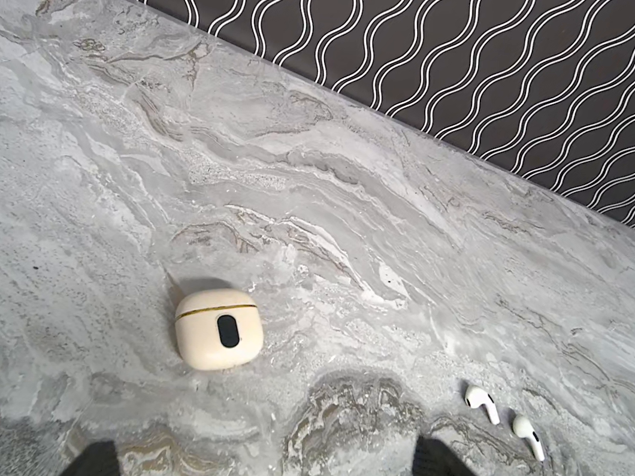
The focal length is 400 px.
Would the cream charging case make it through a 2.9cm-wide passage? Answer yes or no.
No
